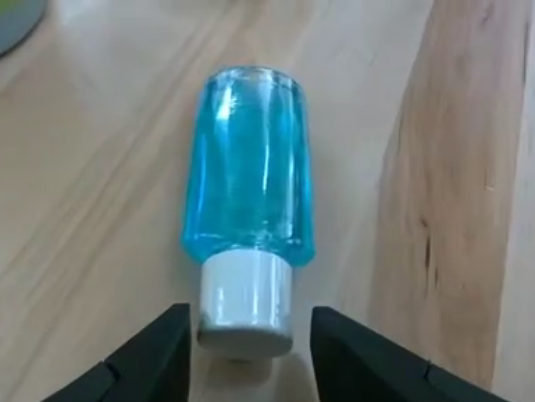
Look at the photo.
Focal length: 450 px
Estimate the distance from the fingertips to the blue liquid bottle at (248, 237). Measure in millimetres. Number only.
23
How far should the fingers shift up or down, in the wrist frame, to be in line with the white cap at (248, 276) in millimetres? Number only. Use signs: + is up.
15
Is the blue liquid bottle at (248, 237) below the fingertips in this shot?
no
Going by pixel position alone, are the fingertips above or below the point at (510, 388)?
above
